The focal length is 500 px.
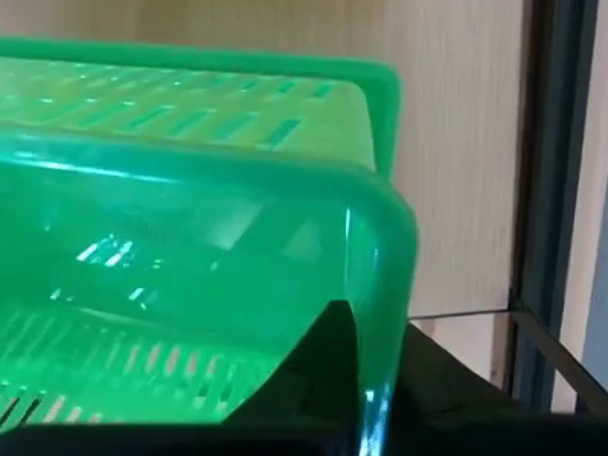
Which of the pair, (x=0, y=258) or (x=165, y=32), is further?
(x=165, y=32)

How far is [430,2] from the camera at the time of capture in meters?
0.217

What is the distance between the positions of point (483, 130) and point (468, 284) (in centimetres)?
8.1

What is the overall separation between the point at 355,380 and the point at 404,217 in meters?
0.023

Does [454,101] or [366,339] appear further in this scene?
[454,101]

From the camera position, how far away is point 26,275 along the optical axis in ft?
0.591

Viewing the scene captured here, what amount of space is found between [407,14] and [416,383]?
195 millimetres

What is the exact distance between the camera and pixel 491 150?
23.6 cm

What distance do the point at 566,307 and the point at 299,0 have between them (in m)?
0.203

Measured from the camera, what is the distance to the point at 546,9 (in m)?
0.211

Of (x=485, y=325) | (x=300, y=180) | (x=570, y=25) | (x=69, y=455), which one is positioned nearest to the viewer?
(x=69, y=455)

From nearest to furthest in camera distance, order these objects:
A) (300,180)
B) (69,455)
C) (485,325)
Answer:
(69,455) → (300,180) → (485,325)

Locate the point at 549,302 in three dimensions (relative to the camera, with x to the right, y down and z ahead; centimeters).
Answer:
(12.7, 3.9, 25.3)

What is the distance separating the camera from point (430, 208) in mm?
246

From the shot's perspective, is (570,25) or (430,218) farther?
(430,218)

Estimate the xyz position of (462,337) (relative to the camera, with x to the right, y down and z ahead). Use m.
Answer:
(0.089, 0.061, 0.273)

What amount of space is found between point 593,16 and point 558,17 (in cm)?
1.6

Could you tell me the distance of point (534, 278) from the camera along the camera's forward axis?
0.247m

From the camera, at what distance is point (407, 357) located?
0.074 m

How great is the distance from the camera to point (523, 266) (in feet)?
0.813

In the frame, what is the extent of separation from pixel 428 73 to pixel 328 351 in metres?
0.183

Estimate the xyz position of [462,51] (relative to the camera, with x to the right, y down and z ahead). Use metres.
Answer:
(0.072, -0.080, 0.222)

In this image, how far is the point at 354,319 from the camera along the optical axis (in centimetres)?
8.9
